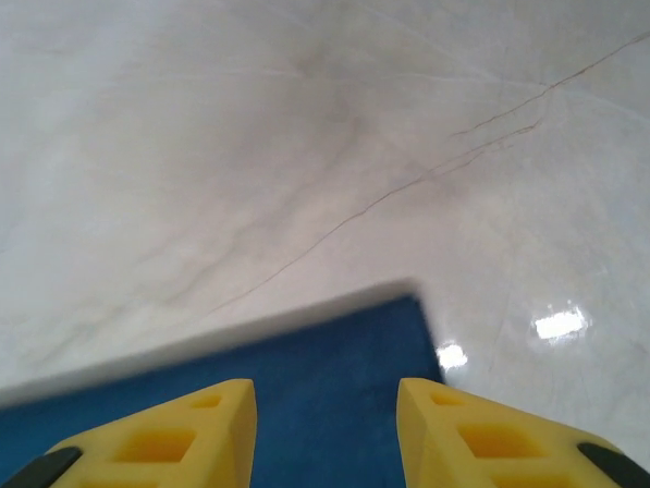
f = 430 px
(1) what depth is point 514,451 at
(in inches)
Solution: roughly 2.8 in
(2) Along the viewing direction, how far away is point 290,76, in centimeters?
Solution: roughly 11.8 cm
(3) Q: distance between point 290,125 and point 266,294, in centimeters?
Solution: roughly 5.5 cm
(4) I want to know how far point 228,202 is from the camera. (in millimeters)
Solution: roughly 132 mm
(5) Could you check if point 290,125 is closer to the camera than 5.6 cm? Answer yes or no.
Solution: no
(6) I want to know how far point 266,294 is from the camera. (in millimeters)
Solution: roughly 141 mm
